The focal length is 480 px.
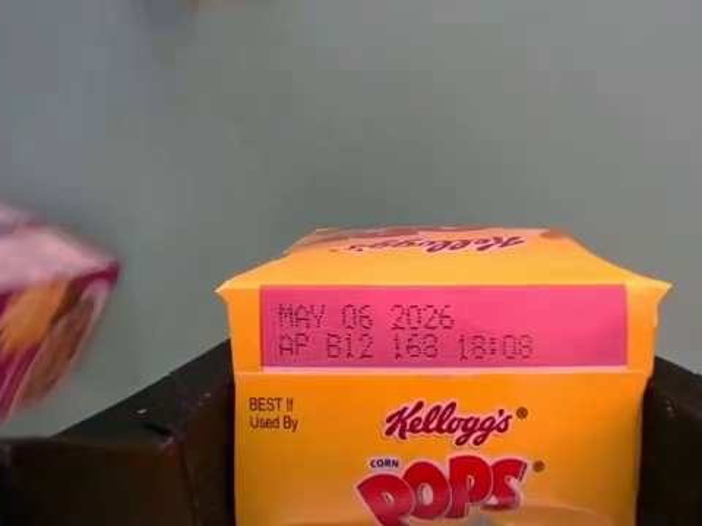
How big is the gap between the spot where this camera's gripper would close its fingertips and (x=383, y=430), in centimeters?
3.7

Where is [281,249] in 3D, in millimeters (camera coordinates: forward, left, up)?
(259, 36, 7)

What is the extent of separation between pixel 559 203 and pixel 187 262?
0.199 m

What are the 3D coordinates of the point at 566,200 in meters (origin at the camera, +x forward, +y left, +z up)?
(0.236, -0.110, 0.032)

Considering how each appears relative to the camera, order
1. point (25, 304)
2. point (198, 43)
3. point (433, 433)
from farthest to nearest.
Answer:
point (198, 43) > point (25, 304) > point (433, 433)

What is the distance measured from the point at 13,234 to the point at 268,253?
0.403 feet

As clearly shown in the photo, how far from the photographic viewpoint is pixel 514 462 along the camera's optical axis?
2.88 inches

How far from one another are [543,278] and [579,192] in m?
0.186

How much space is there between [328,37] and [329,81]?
2.2 centimetres

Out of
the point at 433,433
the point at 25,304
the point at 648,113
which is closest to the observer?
the point at 433,433

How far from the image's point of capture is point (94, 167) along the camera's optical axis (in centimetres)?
27.0

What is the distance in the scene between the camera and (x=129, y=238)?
0.271m

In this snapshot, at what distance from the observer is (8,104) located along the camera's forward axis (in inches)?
10.78

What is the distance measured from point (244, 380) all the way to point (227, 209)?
0.645 feet

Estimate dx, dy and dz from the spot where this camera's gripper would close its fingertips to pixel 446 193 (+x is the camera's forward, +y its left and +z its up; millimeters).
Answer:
(136, -31, 54)

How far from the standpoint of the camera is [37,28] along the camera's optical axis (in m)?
0.266

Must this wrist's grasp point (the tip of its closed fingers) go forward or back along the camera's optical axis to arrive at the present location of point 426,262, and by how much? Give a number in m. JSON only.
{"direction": "back", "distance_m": 0.025}

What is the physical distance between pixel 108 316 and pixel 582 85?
28.1 centimetres

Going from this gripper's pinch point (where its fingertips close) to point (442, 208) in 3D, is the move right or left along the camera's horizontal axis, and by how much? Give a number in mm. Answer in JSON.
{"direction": "right", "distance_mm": 29}

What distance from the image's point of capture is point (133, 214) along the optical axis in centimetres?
26.9

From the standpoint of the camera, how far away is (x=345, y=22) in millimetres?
242

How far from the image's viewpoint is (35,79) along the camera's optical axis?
270mm

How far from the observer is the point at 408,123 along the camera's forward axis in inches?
9.56

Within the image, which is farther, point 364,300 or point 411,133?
point 411,133

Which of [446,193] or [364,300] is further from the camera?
[446,193]

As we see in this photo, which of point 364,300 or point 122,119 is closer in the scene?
point 364,300

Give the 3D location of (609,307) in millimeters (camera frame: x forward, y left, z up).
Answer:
(72, -40, -7)
